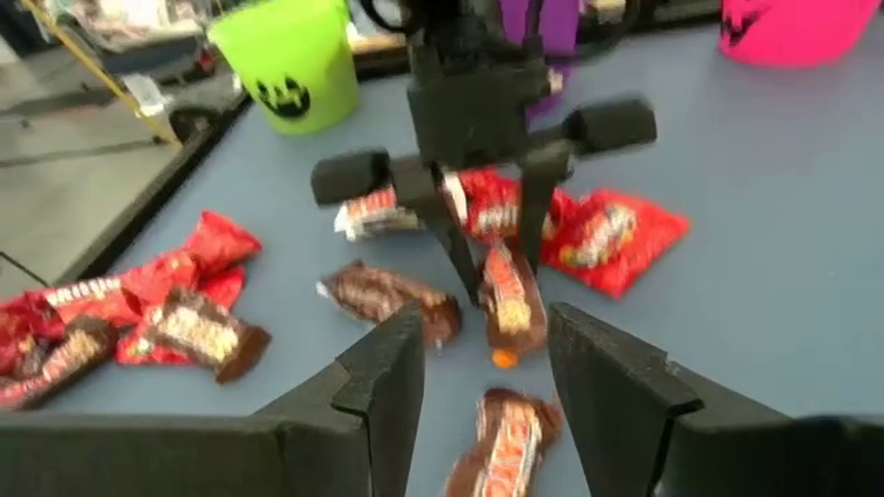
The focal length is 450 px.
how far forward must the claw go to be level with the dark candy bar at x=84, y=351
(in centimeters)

15.6 cm

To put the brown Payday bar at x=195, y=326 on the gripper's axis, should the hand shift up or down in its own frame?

down

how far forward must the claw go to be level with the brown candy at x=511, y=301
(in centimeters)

11.9 cm

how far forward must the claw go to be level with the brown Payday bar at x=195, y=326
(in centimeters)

15.8 cm

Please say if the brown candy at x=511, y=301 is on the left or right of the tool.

right

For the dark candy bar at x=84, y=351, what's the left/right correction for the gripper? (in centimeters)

left 24.9 cm

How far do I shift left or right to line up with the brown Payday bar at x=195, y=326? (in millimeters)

left 173 mm

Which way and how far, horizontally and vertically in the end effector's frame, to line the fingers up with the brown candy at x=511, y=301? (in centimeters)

right 2.5 cm; down 5.0 cm

